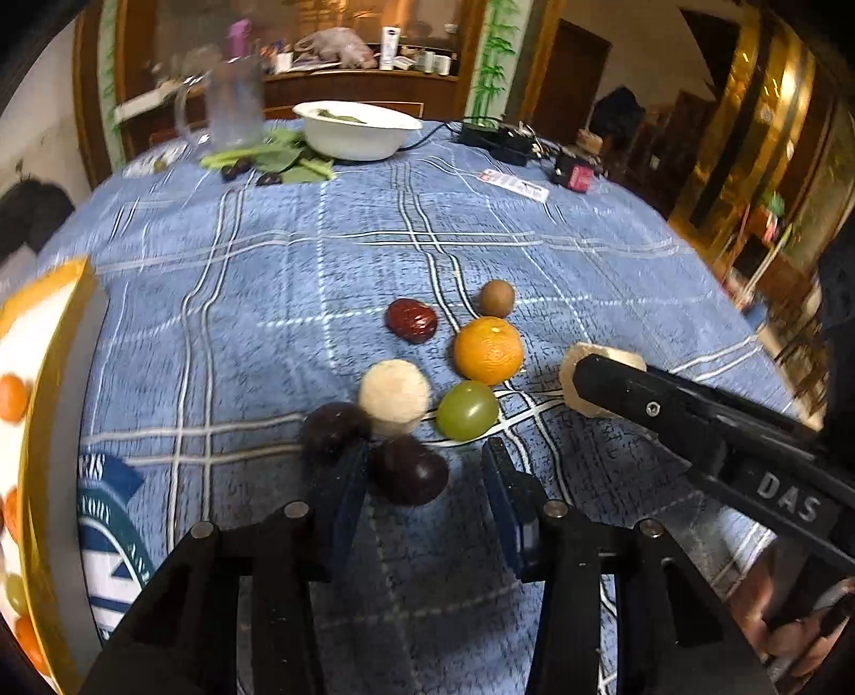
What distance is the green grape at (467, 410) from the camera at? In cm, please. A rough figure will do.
13
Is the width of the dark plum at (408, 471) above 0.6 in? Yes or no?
yes
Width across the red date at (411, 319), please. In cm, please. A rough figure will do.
3
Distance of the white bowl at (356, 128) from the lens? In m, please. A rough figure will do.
0.26
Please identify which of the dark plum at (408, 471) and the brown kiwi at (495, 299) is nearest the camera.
dark plum
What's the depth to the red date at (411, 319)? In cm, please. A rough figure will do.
16
